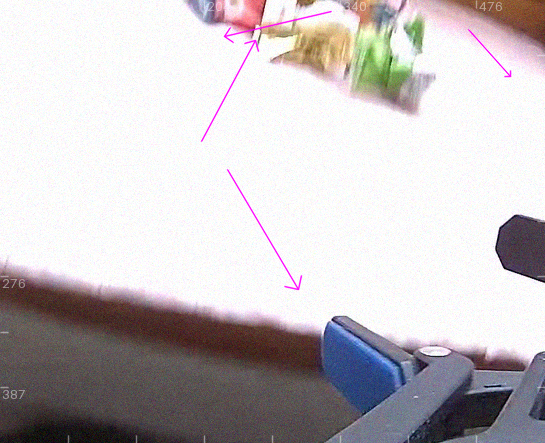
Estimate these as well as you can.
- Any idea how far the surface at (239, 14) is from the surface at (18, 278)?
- roughly 30.0 centimetres
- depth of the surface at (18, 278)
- roughly 21.9 centimetres
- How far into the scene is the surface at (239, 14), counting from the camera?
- roughly 42.7 centimetres
